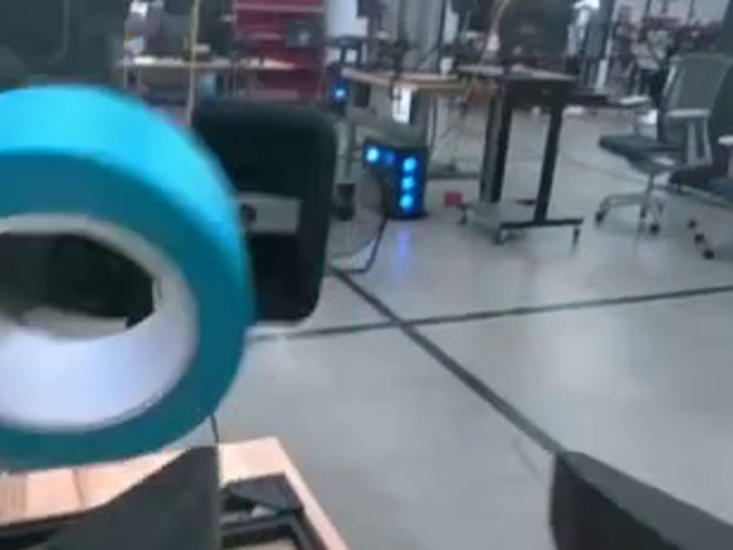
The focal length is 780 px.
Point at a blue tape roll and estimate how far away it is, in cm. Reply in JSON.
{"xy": [58, 158], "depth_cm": 11.0}
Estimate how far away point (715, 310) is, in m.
3.966
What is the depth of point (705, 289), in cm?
428.5
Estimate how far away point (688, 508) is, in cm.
8.2
